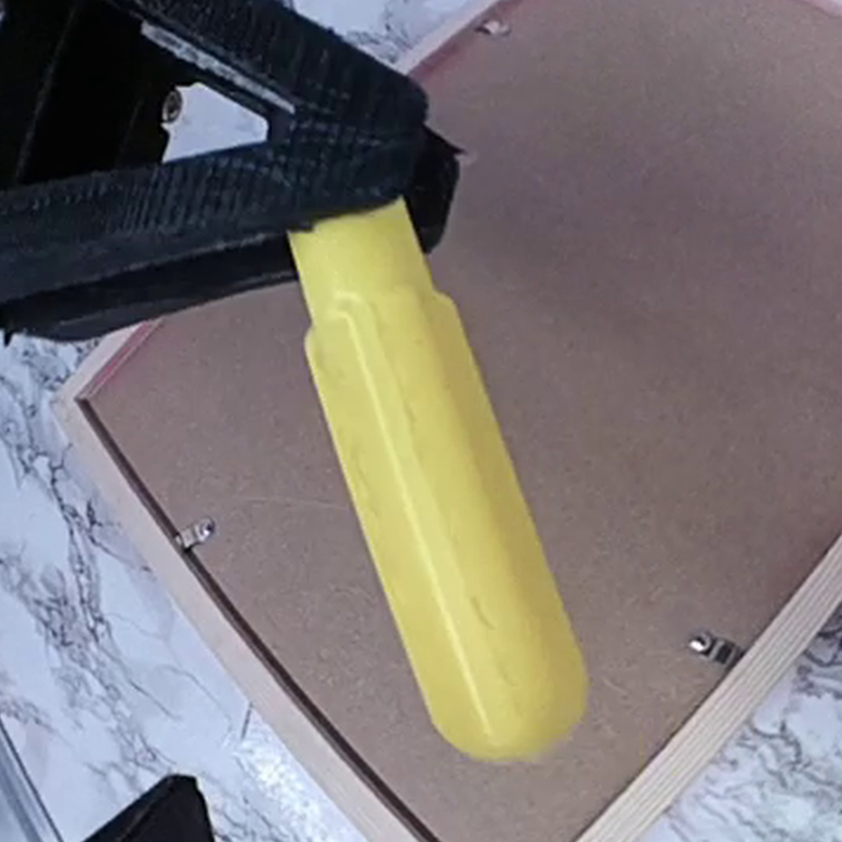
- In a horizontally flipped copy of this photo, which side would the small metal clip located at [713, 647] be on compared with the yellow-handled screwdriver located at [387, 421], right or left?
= left
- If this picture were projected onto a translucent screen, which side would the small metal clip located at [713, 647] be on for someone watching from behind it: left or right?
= left
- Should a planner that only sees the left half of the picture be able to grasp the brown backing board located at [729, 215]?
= no
